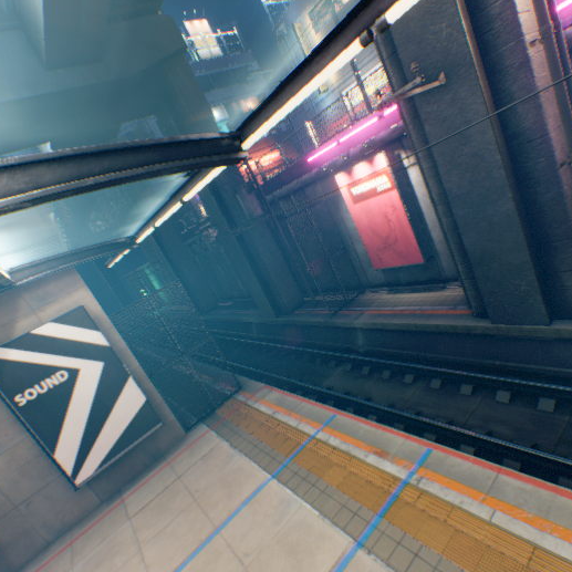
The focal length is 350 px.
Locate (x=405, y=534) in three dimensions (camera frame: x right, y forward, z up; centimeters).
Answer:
(200, 565, -415)

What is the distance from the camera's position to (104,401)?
34.5ft

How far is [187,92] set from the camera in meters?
17.7

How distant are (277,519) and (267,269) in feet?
44.7

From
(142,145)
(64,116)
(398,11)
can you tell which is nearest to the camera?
(398,11)

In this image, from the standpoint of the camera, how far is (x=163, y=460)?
38.1 feet

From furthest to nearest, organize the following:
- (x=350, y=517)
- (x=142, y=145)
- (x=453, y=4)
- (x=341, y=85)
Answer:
(x=341, y=85) → (x=453, y=4) → (x=350, y=517) → (x=142, y=145)

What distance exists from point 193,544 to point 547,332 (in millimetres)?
9921

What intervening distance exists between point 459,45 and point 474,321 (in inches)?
284

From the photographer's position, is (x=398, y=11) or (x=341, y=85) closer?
(x=398, y=11)

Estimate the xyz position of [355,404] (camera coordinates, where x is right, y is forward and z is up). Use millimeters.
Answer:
(2309, 11351, -3896)

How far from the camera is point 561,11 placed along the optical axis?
8.12 meters

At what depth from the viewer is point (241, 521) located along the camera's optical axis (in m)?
7.61

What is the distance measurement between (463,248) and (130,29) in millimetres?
16529

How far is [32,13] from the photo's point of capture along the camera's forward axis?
1245 cm

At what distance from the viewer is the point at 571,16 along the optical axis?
316 inches

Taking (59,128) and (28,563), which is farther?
(59,128)

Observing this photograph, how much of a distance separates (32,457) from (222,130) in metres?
35.3

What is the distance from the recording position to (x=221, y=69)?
38992 millimetres

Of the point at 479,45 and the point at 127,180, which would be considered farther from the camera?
the point at 479,45

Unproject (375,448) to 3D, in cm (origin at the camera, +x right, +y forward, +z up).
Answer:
(203, 773, -367)

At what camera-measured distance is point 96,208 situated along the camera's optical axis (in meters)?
76.1

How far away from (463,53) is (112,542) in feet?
46.3
